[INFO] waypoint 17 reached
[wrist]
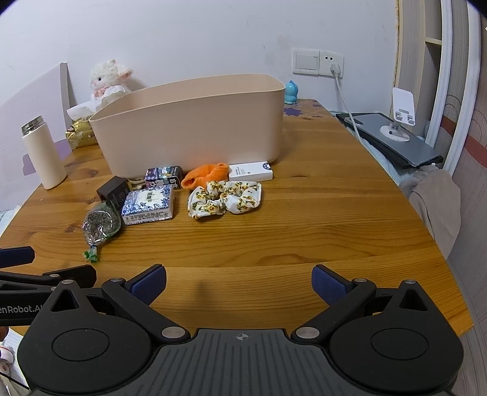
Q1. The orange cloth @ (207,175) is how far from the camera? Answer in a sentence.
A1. The depth of the orange cloth @ (207,175) is 29.2 centimeters.

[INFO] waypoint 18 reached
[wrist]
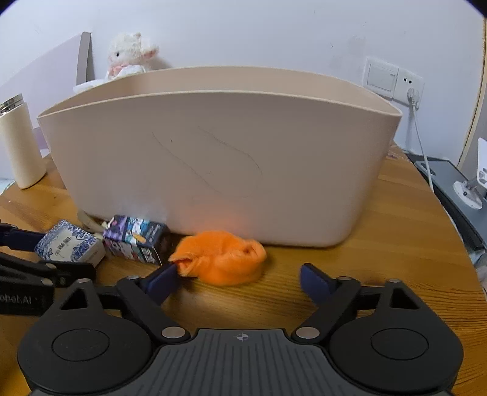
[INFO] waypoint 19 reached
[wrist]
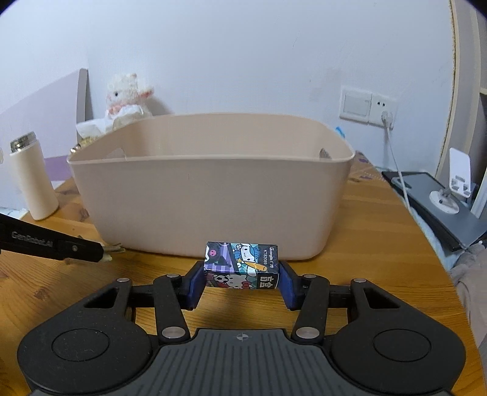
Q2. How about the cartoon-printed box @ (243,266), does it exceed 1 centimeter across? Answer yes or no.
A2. yes

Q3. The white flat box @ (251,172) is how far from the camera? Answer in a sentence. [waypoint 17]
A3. The distance from the camera to the white flat box @ (251,172) is 30.1 centimeters.

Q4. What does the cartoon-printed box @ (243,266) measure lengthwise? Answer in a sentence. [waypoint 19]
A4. Measured end to end, the cartoon-printed box @ (243,266) is approximately 4.3 centimeters.

